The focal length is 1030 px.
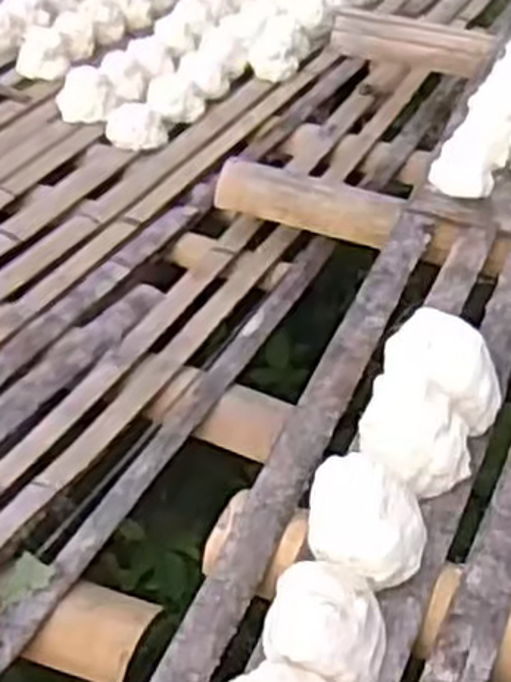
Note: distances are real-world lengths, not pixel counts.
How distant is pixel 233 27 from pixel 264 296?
1.907 ft

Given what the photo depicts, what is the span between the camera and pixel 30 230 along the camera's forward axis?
1289 millimetres

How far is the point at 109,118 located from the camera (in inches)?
56.83

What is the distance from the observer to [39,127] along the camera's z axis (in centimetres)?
144.6

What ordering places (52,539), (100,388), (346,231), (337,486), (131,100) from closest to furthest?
(337,486) → (52,539) → (100,388) → (346,231) → (131,100)

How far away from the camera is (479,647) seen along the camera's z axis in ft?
2.537

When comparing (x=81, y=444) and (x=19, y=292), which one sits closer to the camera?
(x=81, y=444)

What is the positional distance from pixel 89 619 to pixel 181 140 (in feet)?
2.479

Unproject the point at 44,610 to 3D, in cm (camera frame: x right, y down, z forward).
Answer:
(-17.7, 22.7, 86.5)

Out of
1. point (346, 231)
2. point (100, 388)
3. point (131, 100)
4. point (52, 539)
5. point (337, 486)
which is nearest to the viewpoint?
point (337, 486)

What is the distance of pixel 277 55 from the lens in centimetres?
154.0

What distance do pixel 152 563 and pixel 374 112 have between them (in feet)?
2.320

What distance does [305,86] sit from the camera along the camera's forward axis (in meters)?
1.545

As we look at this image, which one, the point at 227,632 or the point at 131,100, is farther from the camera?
the point at 131,100

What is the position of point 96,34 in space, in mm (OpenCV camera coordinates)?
(-230, -445, 1579)

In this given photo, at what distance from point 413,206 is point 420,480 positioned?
39.1 centimetres

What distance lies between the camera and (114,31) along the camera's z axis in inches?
62.58

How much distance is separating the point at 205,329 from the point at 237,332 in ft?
0.121

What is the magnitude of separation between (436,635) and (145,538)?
0.663 metres

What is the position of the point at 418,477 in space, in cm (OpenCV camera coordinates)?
(13.7, 11.5, 84.9)

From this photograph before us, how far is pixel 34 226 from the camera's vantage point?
1294 mm

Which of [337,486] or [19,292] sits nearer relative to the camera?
[337,486]

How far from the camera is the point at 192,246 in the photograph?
1.289m
